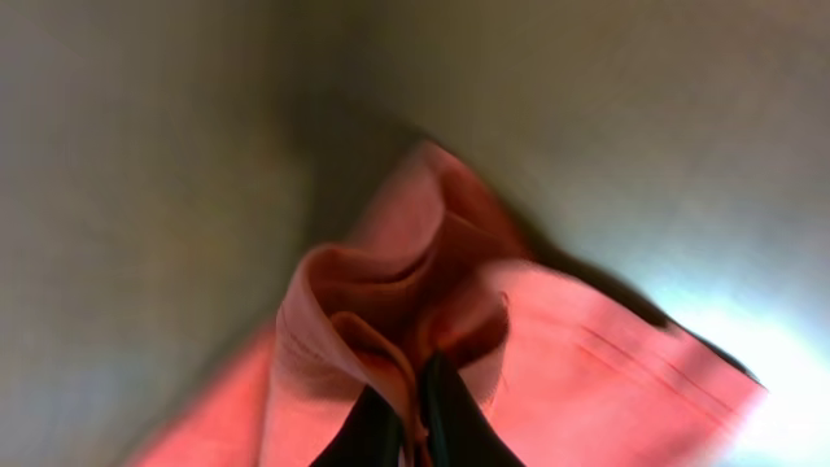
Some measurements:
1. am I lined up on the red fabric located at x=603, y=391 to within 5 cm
nope
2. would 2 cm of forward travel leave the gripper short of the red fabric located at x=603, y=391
yep
